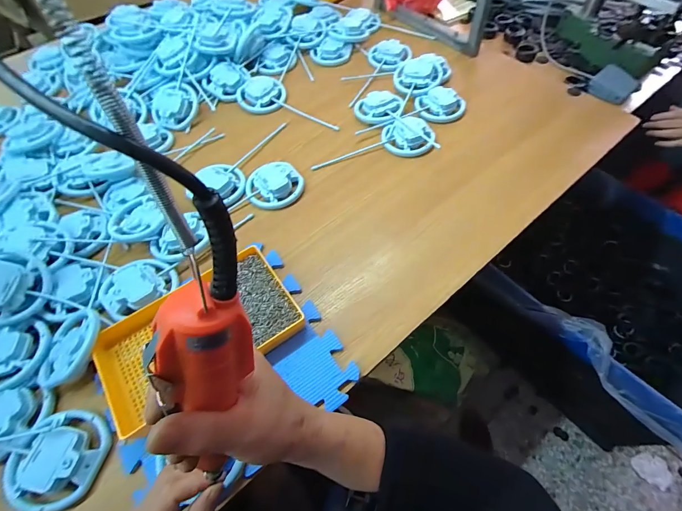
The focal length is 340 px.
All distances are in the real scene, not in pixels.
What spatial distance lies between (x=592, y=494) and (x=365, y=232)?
1.129 m

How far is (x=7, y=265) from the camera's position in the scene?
499mm

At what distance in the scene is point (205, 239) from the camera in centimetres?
57.6

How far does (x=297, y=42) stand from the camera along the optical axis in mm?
860

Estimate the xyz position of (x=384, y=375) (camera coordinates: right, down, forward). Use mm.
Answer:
(107, 283, 784)

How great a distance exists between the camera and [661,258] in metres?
1.026

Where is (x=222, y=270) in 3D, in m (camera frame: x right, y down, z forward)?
(-0.053, 0.007, 0.156)

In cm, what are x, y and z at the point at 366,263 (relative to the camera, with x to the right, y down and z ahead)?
(4.4, 1.4, 54.8)

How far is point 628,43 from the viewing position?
0.741 meters

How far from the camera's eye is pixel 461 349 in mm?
1018

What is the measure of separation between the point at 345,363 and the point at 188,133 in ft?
1.948

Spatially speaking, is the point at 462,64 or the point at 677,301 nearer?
the point at 462,64

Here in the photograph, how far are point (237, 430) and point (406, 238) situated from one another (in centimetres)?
43.2

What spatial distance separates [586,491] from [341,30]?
1493 millimetres

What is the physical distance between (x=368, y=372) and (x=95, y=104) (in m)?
0.793

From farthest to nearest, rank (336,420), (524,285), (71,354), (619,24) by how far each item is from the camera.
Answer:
(524,285), (619,24), (71,354), (336,420)

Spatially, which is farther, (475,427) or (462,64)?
(475,427)

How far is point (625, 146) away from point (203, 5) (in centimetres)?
124.2

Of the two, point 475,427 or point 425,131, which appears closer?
point 425,131

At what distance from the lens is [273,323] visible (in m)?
0.460

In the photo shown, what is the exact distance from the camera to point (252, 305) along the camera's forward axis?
47.7 centimetres

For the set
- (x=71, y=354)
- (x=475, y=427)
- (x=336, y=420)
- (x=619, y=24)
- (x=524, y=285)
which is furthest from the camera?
(x=475, y=427)

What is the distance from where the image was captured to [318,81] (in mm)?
802
